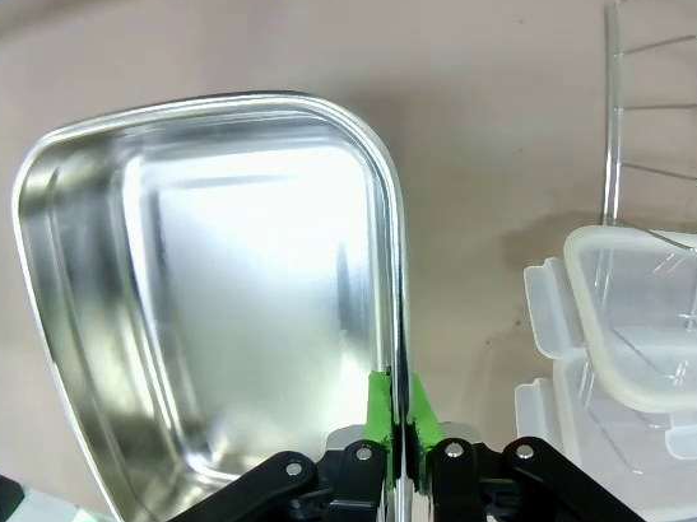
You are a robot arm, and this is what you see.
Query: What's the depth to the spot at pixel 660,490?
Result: 316 millimetres.
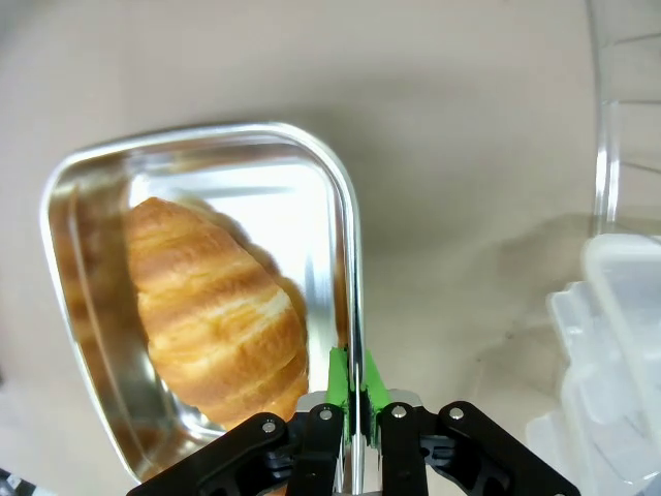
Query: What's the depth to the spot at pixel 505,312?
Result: 203 millimetres.
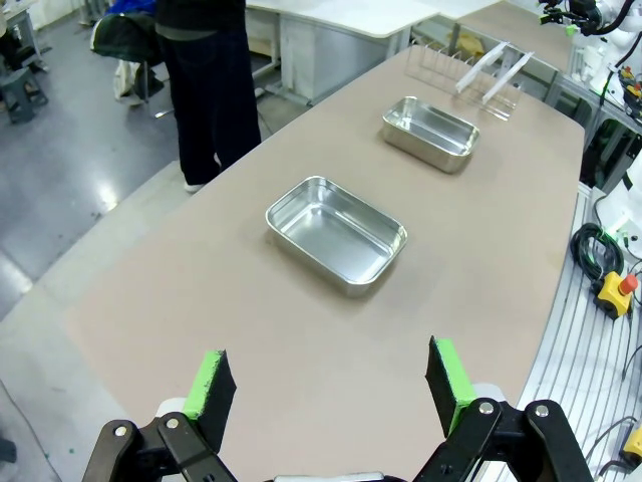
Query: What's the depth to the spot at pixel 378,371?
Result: 451 millimetres.
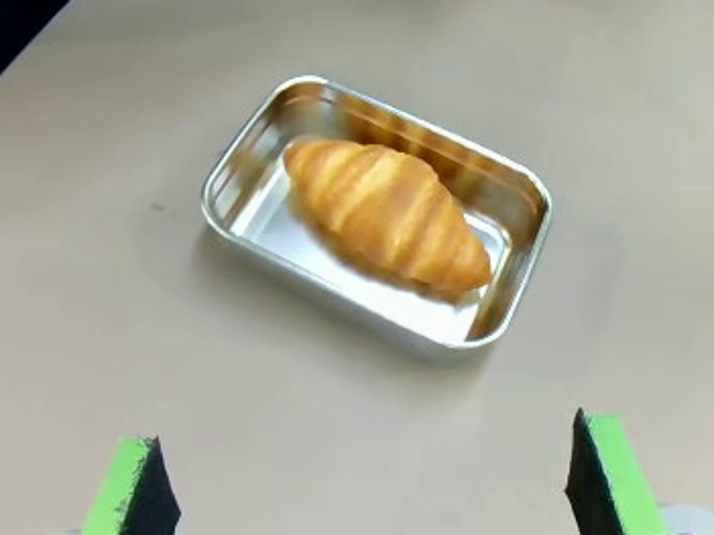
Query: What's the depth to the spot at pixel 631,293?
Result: 477 millimetres.
